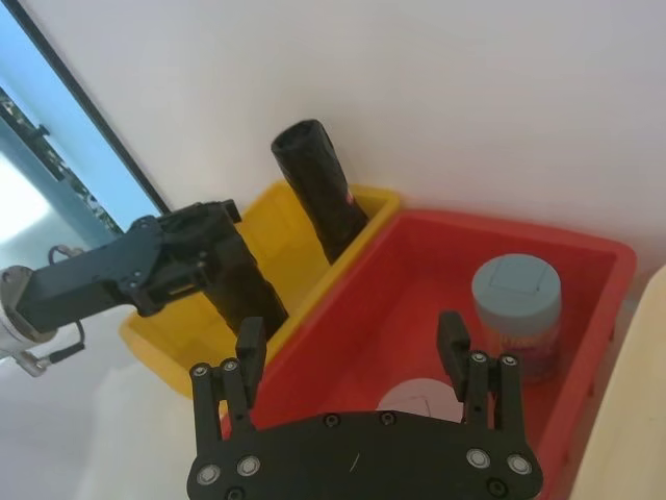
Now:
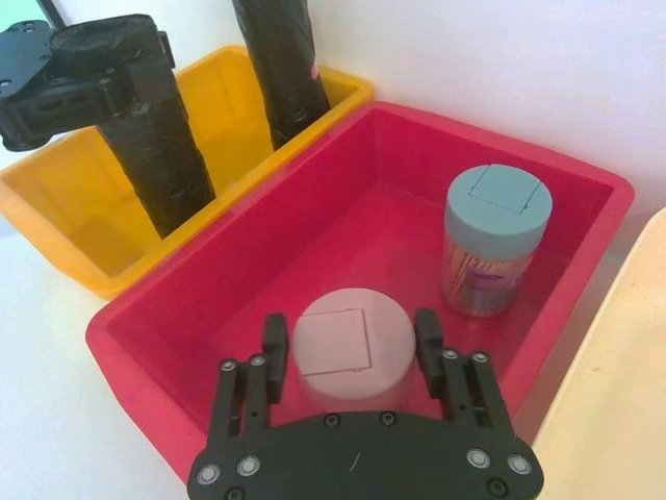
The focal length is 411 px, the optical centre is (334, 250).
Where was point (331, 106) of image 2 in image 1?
[368, 219]
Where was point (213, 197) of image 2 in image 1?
[287, 316]
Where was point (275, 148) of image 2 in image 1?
[329, 263]
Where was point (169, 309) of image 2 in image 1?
[266, 414]
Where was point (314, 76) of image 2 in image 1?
[350, 202]
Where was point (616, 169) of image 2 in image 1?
[621, 233]
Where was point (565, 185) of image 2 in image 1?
[577, 257]
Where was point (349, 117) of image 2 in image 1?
[384, 227]
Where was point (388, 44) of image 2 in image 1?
[405, 163]
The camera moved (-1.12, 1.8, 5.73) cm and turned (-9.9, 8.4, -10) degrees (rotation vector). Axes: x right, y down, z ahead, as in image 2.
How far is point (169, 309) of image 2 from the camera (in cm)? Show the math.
Same point in image 1: (266, 414)
Lens distortion: small
Corrected for the turn = (266, 414) rotated by (9.9, -8.4, 10) degrees = (186, 322)
Parallax in x = 186 - 169 = 17 px
Pixels from centre = 186 - 334 = -148 px
Depth = (focal length * move right - pixels from centre * move ahead) / parallax = (411 * (-1.12) - (-148) * 5.73) / 17 = (-460.32 - (-848.04)) / 17 = 387.72 / 17 = 22.8 cm
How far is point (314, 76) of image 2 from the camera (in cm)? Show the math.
Same point in image 1: (350, 202)
Lens distortion: small
Corrected for the turn = (350, 202) rotated by (9.9, -8.4, 10) degrees = (304, 126)
Parallax in y = 126 - 76 = 50 px
Pixels from centre = 126 - 250 = -124 px
Depth = (focal length * move down - pixels from centre * move ahead) / parallax = (411 * 1.8 - (-124) * 5.73) / 50 = (739.8 - (-710.52)) / 50 = 1450.32 / 50 = 29.0 cm
